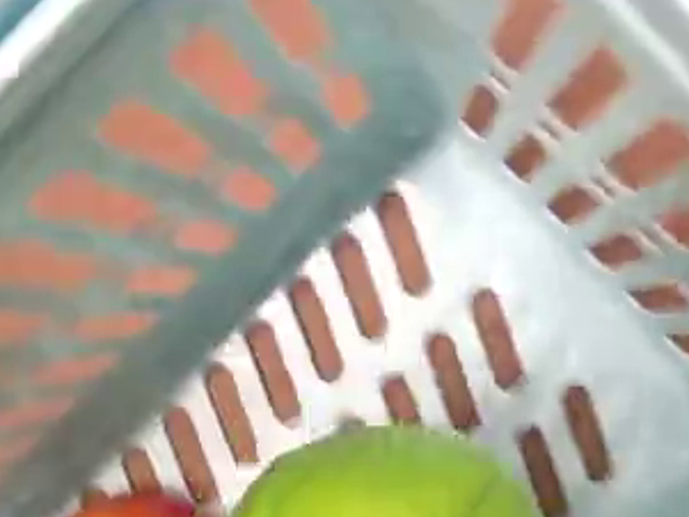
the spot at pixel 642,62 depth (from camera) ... 16 centimeters.
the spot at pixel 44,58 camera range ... 15 centimeters.
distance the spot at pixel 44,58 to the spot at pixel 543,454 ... 22 centimeters.
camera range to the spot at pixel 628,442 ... 30 centimeters.
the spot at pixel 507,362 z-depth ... 31 centimeters.
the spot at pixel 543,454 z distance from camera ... 31 centimeters.
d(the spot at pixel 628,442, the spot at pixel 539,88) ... 15 centimeters.
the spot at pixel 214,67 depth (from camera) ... 19 centimeters.
